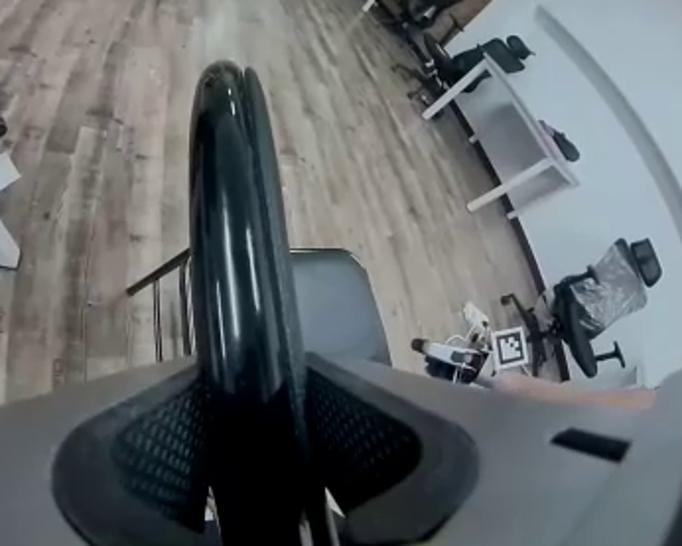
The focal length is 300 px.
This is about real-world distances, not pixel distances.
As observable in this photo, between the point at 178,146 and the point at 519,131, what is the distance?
314.9 cm

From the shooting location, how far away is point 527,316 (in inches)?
76.07

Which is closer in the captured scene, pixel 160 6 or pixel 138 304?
pixel 138 304

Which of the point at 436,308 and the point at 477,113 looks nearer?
the point at 436,308

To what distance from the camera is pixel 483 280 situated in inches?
77.00

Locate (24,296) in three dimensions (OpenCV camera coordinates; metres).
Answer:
(-0.734, 0.104, 0.456)

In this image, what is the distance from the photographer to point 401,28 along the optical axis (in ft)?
10.46

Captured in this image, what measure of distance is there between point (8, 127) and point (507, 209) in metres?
3.53

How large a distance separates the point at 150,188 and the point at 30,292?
0.46 m

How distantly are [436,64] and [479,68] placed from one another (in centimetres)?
47.6

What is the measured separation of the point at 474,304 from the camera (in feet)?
5.74

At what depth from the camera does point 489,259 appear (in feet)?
7.05

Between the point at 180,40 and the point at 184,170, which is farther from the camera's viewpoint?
the point at 180,40

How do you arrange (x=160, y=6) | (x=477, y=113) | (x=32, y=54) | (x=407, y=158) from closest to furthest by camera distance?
(x=32, y=54), (x=160, y=6), (x=407, y=158), (x=477, y=113)

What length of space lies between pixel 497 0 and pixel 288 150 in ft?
10.80

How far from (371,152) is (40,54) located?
1.69m

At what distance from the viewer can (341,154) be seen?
4.706 ft

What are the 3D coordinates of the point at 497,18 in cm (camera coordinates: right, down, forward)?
(189.0, -254.9, 239.7)

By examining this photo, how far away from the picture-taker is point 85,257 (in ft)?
1.90

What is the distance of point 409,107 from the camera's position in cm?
227.7

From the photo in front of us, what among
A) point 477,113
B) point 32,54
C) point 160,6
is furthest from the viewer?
point 477,113

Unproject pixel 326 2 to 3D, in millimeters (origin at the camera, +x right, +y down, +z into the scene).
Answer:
(17, -2763, 2290)

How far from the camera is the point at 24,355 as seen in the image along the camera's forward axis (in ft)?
1.43
